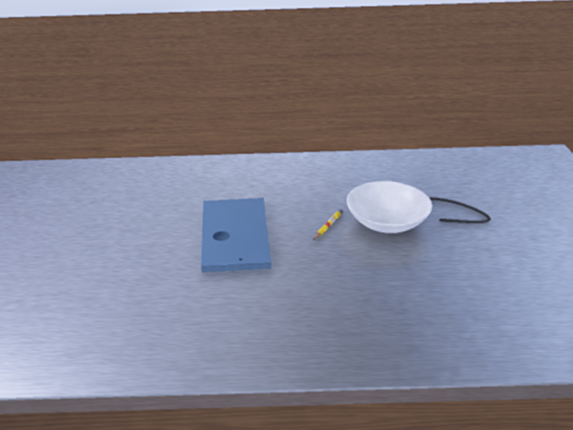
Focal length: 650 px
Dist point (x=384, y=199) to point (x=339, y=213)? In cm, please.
10 centimetres.
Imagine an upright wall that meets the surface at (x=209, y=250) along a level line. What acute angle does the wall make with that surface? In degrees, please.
90°.
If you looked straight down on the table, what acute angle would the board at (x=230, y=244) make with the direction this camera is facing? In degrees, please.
5°.
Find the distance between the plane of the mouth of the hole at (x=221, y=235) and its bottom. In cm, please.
1 centimetre.
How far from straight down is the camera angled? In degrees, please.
57°.
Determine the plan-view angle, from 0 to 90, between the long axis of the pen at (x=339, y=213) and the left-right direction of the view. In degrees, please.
59°.
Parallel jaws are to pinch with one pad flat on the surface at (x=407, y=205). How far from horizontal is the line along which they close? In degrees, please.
48°.
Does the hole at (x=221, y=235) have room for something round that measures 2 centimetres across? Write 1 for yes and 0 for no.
1
